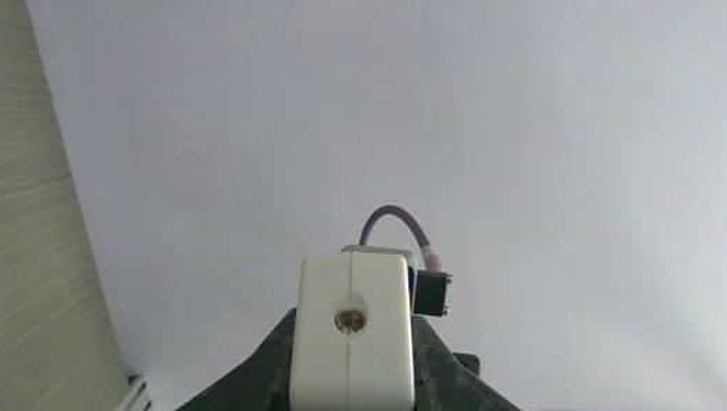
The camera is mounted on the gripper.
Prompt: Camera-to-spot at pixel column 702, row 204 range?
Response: Its depth is about 86.6 centimetres.

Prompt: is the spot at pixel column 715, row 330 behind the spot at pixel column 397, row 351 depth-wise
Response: yes

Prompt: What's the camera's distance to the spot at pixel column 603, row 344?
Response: Estimated at 88.7 centimetres.

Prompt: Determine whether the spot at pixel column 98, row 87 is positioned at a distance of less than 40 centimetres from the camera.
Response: no

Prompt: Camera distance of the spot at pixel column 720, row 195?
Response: The spot at pixel column 720, row 195 sits about 86.5 centimetres away.

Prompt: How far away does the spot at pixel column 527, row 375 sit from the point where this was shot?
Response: About 88.7 centimetres.

